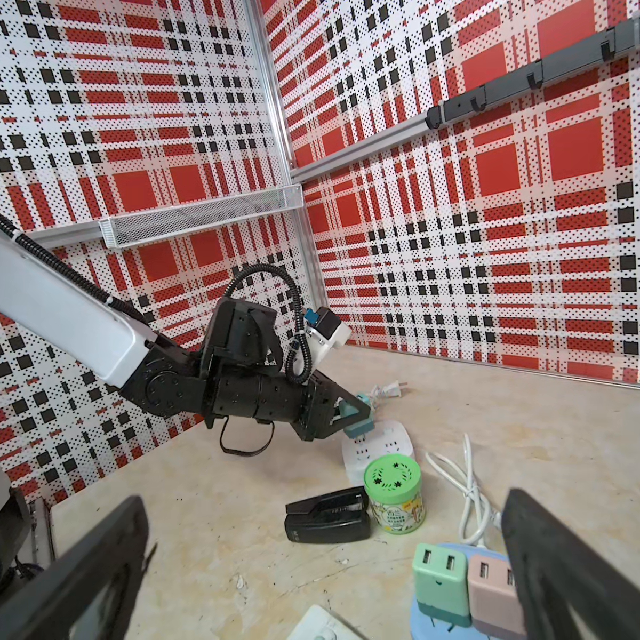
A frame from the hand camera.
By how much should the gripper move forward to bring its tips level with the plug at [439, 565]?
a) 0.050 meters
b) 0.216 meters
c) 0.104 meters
c)

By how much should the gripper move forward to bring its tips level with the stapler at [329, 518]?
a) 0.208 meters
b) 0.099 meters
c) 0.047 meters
a)

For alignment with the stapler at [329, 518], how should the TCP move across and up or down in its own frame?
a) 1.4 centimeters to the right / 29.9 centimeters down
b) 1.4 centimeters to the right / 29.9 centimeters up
a)

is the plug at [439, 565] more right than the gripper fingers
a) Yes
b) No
a)

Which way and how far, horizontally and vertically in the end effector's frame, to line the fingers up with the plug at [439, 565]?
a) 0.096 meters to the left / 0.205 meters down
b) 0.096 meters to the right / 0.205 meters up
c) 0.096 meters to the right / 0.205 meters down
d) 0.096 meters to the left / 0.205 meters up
c)

